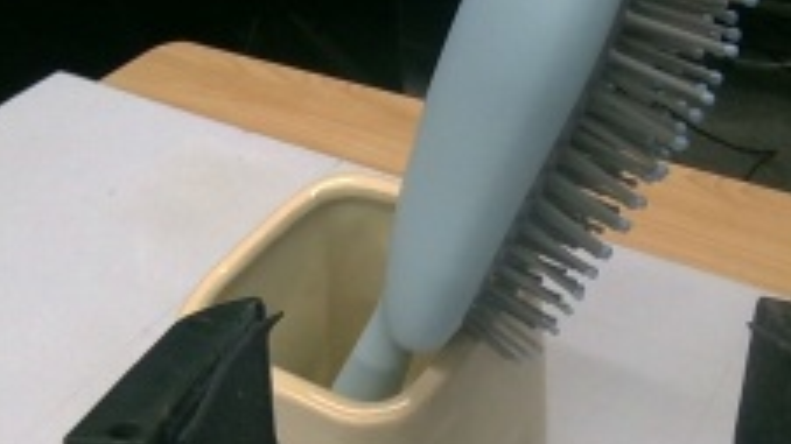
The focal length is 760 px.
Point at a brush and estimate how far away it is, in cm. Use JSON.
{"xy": [593, 36], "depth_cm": 12.0}
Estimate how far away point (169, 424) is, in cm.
7.2
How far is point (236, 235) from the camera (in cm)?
40.0
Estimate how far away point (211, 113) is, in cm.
53.3
